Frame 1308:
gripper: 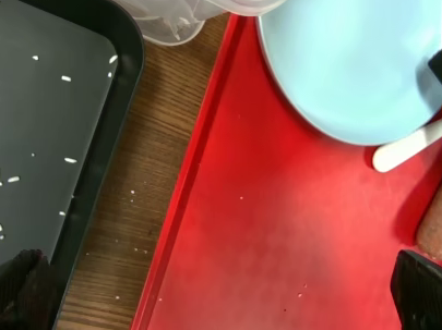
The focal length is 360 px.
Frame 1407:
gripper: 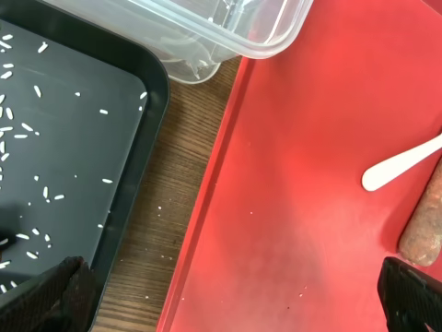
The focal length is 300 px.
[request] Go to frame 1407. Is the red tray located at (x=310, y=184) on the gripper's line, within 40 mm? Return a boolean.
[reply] False
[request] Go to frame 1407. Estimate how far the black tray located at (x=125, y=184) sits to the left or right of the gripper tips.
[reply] 74 mm left
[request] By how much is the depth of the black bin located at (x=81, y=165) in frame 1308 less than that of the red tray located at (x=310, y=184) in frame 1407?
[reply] 56 mm
